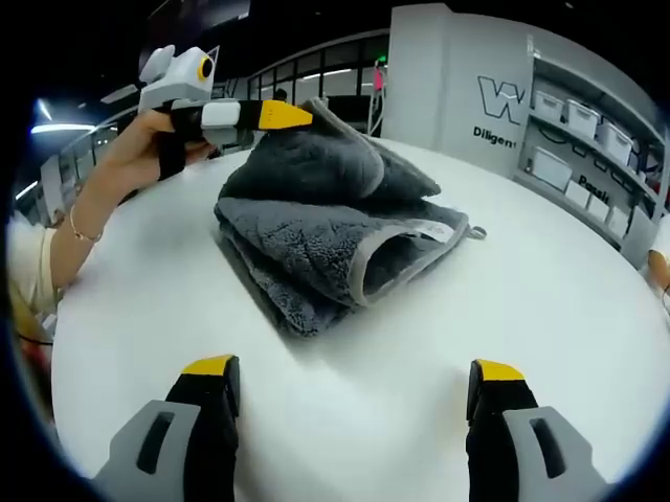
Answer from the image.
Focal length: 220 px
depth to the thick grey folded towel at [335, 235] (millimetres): 105
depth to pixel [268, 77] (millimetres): 3862
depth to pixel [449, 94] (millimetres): 1746
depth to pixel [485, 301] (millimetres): 166
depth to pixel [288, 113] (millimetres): 152
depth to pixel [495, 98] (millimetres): 1441
